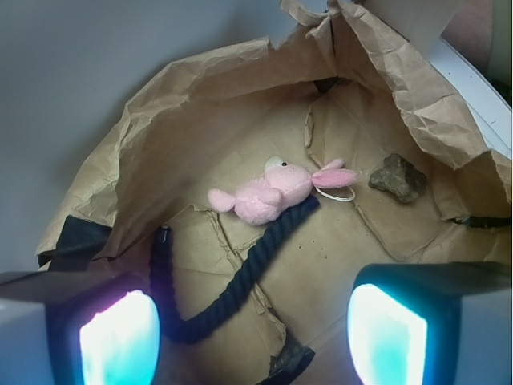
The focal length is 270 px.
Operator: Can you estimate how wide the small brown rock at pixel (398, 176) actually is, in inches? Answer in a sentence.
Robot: Width-wise, the small brown rock at pixel (398, 176) comes in at 1.4in.
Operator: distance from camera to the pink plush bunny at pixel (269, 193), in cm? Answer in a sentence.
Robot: Looking through the camera, the pink plush bunny at pixel (269, 193) is about 18.7cm away.
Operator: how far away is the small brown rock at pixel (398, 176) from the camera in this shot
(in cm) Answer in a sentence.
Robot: The camera sees the small brown rock at pixel (398, 176) at a depth of 18.8cm.
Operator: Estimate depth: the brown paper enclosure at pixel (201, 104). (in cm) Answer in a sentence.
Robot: The brown paper enclosure at pixel (201, 104) is at a depth of 19.7cm.
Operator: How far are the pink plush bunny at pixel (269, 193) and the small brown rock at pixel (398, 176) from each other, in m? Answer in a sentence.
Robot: The Euclidean distance from the pink plush bunny at pixel (269, 193) to the small brown rock at pixel (398, 176) measures 0.095m.
